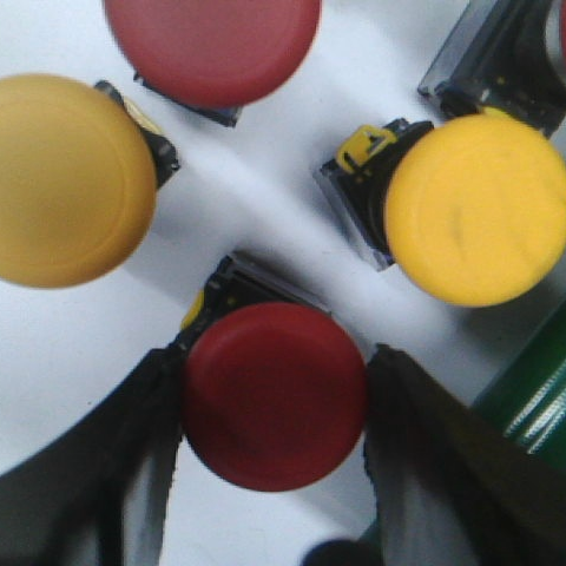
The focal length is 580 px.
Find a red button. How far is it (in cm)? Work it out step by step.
Position in the image: (271, 394)
Edges: (270, 492), (278, 302)
Apparent span = √((278 - 270)² + (492 - 302)²) = 190 px
Actual span ≈ 3.9 cm
Distance = focal length × actual span / apparent span = 580 × 3.9 / 190 = 11.9 cm
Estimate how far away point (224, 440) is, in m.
0.119
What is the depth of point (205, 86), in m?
0.103
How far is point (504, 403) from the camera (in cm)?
13.4
